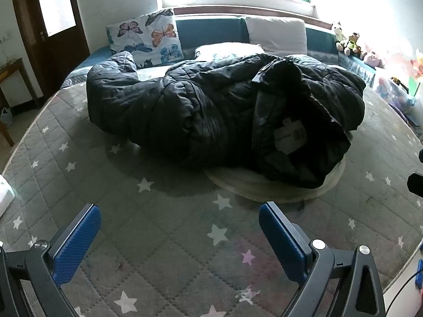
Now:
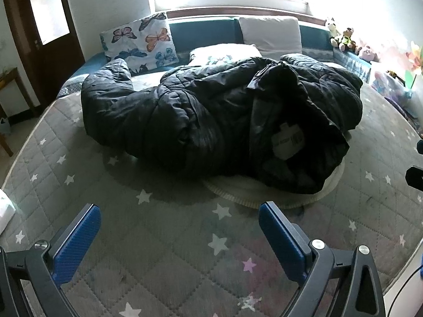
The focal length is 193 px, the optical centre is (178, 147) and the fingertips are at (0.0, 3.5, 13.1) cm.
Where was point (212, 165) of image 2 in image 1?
[215, 156]
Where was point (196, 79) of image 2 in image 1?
[202, 71]
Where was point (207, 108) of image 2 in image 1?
[211, 100]
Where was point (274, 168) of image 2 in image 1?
[277, 161]
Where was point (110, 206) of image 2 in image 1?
[110, 194]
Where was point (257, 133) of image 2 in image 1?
[260, 125]
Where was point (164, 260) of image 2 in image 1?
[162, 249]
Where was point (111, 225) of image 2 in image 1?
[111, 212]
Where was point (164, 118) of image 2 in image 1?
[169, 107]
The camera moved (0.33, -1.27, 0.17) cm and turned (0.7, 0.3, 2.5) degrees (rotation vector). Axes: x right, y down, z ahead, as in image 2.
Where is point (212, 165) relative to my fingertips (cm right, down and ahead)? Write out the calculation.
Match in image 1: (215, 156)
Lens distortion: small
Corrected for the turn = (215, 156) rotated by (-0.7, -0.3, -2.5) degrees = (214, 157)
Disparity in y = 157 - 165 = -8 px, too small to triangulate
Estimated depth: about 28.3 cm
Right of the camera = (x - centre x) * depth / focal length = (212 - 178) * 28.3 / 193 = 5.0 cm
Down from the camera = (y - centre y) * depth / focal length = (165 - 147) * 28.3 / 193 = 2.6 cm
Offset = (right, down, depth) - fingertips = (5.0, 2.6, 28.3) - (0.0, 3.5, 13.1) = (5.0, -0.9, 15.2) cm
Is that point where the fingertips would close? no
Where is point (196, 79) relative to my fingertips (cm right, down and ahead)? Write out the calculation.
Match in image 1: (202, 71)
Lens distortion: small
Corrected for the turn = (202, 71) rotated by (-0.7, -0.3, -2.5) degrees = (198, 73)
Disparity in y = 73 - 79 = -6 px, too small to triangulate
Estimated depth: about 32.8 cm
Right of the camera: about 3.2 cm
Down from the camera: about -12.2 cm
Offset = (right, down, depth) - fingertips = (3.2, -12.2, 32.8) - (0.0, 3.5, 13.1) = (3.2, -15.7, 19.7) cm
Is that point where the fingertips would close? no
